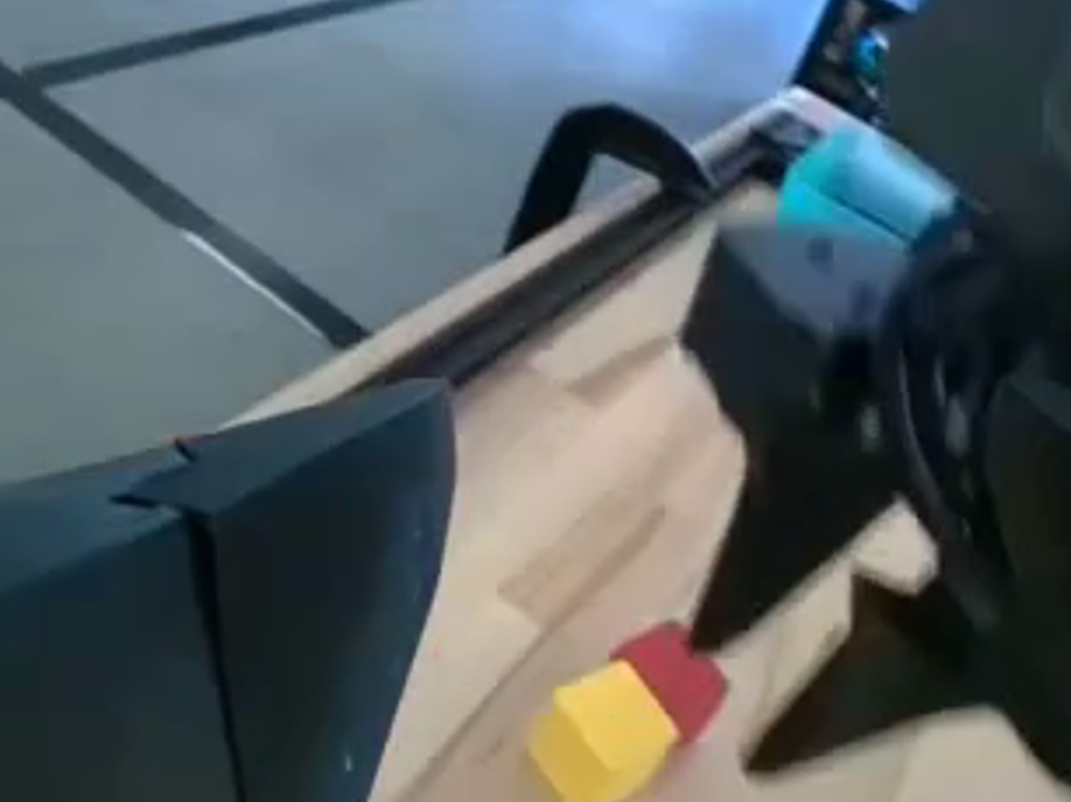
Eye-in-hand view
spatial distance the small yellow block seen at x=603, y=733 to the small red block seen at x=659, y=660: 0.036 m.
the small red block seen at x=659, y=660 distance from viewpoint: 0.373 m.
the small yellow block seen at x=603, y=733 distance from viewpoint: 0.344 m.
